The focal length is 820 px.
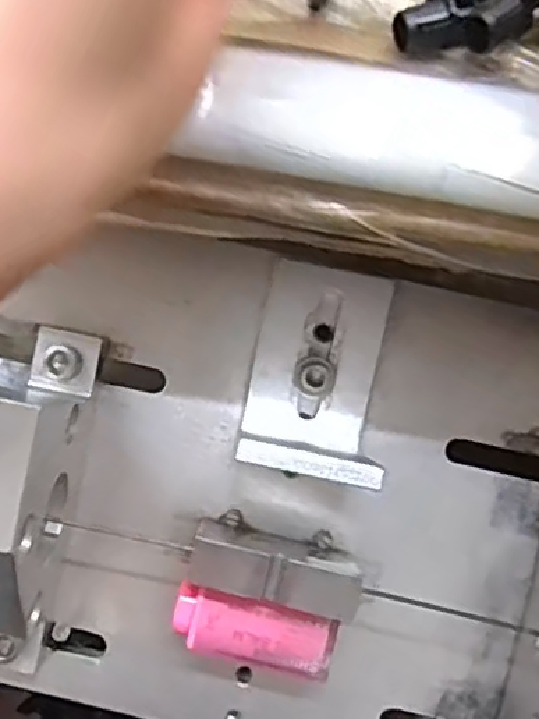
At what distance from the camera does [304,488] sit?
0.261 m

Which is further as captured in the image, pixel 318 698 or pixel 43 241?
pixel 318 698

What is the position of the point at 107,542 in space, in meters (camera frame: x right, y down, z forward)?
(-0.053, 0.060, 0.263)

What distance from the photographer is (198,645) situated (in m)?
0.237

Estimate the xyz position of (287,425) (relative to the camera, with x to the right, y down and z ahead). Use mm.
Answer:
(5, 21, 256)

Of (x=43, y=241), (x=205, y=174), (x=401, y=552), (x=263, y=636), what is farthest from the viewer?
(x=401, y=552)

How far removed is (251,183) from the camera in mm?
184

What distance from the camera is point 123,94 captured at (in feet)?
0.376

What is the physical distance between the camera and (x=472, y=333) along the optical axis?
262 mm

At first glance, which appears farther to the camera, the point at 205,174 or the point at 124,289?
the point at 124,289

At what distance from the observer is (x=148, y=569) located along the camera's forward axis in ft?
0.864

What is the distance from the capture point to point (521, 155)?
0.176m

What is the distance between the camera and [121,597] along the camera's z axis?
0.263 m

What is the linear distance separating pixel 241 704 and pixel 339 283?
0.457 feet

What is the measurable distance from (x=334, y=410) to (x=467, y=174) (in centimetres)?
9.9

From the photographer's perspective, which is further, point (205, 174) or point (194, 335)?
point (194, 335)

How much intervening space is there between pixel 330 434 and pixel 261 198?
0.094 m

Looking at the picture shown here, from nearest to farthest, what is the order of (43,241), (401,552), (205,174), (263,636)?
(43,241), (205,174), (263,636), (401,552)

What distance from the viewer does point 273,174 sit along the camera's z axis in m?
0.182

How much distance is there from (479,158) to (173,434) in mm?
130

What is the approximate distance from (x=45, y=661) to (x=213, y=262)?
141mm

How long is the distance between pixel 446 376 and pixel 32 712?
0.382 m

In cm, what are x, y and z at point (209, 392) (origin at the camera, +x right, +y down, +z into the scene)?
(-1.9, 1.1, 26.1)
